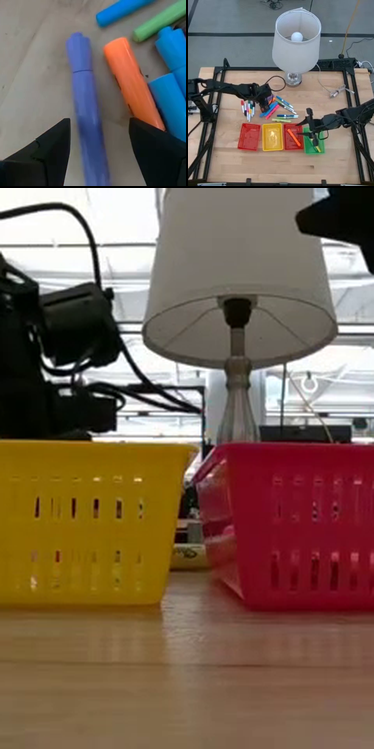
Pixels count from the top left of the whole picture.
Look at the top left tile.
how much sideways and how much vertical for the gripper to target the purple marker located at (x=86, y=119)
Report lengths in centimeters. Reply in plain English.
Translate 0.7 centimetres to the left and 0.2 centimetres up.
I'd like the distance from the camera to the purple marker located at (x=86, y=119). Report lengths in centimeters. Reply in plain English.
I'd say 11.2 centimetres.
